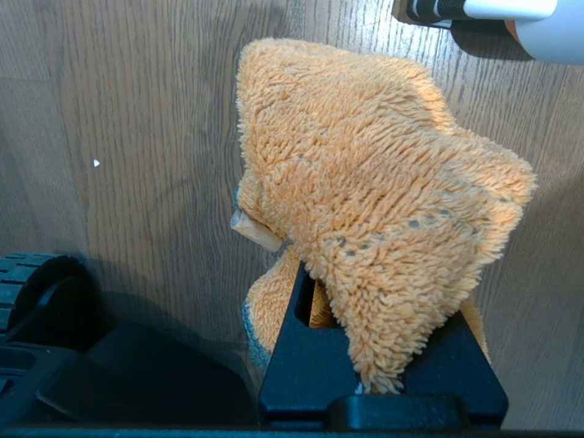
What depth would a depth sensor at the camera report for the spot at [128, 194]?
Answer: approximately 463mm
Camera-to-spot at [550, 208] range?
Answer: approximately 397mm
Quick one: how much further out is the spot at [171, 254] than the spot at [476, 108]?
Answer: approximately 123mm
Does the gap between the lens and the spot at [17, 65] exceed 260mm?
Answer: yep
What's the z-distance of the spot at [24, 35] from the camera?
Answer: approximately 403mm
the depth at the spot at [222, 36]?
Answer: approximately 374mm
